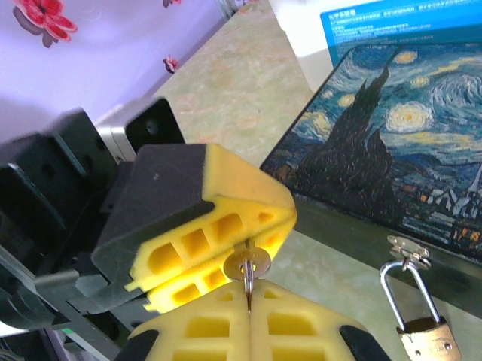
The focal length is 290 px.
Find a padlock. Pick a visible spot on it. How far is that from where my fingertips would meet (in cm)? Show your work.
Where the fingertips would meet: at (248, 295), depth ≈ 9.3 cm
Padlock: at (427, 338), depth ≈ 18.0 cm
Ahead = object depth − fingertip depth = 18.0 − 9.3 = 8.7 cm
Right of the fingertips ≈ 11.3 cm
Down from the fingertips ≈ 6.2 cm
Total distance = √(ahead² + right² + down²) = √(8.7² + 11.3² + 6.2²) = 15.6 cm
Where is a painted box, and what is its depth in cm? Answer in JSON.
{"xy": [379, 159], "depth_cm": 20.0}
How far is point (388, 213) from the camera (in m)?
0.175
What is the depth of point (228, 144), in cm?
42.1
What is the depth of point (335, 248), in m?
0.261
